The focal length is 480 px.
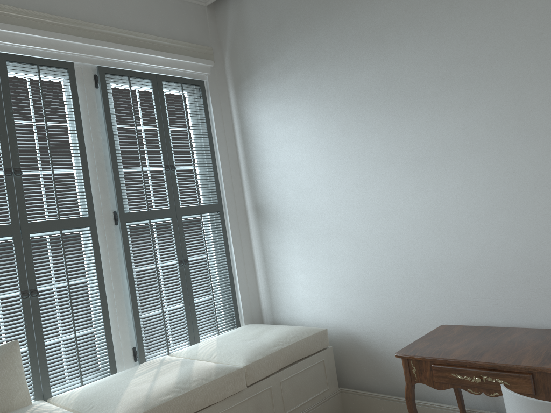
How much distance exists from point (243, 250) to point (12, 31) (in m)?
2.12

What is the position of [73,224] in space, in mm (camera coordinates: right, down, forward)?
(-1196, 107, 2823)

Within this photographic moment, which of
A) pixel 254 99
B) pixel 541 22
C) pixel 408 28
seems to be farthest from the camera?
pixel 254 99

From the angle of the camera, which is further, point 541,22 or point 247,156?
point 247,156

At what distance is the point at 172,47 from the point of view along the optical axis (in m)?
3.54

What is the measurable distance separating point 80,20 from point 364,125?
6.23 ft

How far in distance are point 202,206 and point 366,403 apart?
175cm

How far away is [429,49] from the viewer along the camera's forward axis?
270cm

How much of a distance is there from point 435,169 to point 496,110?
45 centimetres

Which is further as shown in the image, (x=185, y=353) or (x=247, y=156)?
(x=247, y=156)

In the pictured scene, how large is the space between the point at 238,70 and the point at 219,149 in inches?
25.4

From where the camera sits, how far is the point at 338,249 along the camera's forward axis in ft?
10.6

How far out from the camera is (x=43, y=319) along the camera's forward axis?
264cm

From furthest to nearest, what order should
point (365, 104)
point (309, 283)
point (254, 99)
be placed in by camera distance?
point (254, 99) > point (309, 283) > point (365, 104)

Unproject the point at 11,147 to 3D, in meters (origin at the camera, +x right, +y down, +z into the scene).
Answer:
(-1.46, -0.33, 2.63)

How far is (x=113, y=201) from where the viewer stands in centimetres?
309

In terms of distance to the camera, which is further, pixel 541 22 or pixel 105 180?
pixel 105 180

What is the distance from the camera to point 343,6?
10.0 feet

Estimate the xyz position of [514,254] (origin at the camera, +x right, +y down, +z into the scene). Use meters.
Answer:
(1.24, 0.25, 2.47)

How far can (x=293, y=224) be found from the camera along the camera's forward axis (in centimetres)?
350

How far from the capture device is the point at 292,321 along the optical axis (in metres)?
3.59

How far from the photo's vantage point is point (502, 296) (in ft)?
8.30

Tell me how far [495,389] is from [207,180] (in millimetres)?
2428
